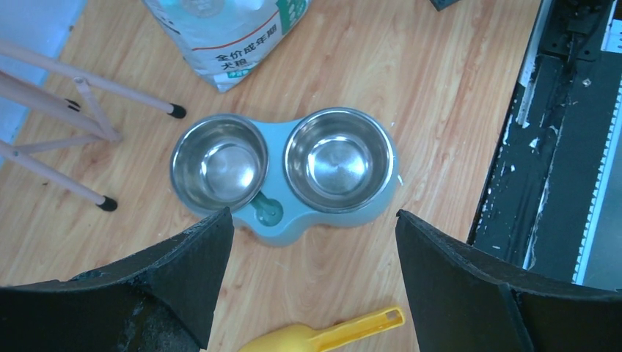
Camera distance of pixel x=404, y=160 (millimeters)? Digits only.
431
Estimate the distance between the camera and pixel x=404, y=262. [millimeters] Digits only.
136
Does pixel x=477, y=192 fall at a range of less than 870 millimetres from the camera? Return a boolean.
True
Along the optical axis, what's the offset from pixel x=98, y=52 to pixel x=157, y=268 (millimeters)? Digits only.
-448
